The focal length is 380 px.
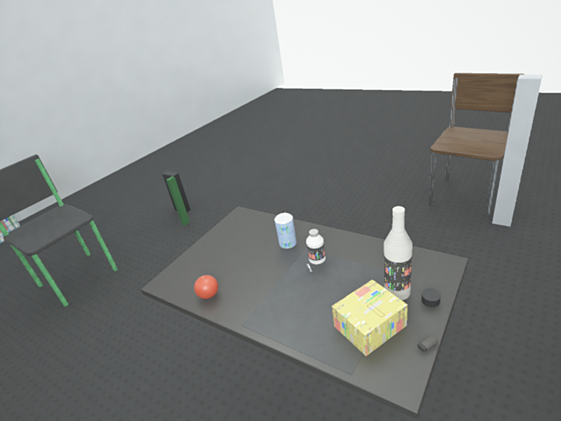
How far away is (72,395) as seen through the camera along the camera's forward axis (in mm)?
1925

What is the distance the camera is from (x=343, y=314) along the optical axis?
1.016 meters

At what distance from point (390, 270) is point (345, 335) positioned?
0.726 ft

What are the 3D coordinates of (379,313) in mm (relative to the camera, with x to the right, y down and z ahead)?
(260, 272, 1000)

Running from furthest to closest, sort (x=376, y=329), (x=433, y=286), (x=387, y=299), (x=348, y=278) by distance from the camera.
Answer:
(x=348, y=278), (x=433, y=286), (x=387, y=299), (x=376, y=329)

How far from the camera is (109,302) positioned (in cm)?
246.4

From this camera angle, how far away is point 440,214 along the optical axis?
2.715 metres

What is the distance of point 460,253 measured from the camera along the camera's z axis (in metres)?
2.353

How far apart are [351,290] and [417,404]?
387 mm

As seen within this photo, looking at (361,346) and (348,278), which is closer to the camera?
(361,346)

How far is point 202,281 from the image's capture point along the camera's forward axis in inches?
48.68

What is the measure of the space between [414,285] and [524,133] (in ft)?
5.012

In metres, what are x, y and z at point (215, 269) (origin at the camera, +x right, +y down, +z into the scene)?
(-0.237, 0.214, 1.390)

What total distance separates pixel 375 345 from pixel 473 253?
163.0 centimetres

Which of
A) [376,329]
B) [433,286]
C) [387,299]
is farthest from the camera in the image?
[433,286]

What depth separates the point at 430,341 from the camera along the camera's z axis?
3.237 feet

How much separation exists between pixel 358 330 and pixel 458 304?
4.324 ft

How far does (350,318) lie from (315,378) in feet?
3.103

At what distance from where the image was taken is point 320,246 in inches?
50.83

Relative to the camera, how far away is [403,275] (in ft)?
3.550

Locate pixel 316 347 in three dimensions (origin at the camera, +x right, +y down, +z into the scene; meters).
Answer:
(0.099, 0.375, 1.042)

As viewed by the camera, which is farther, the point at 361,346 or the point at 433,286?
the point at 433,286

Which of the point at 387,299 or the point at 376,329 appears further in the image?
the point at 387,299
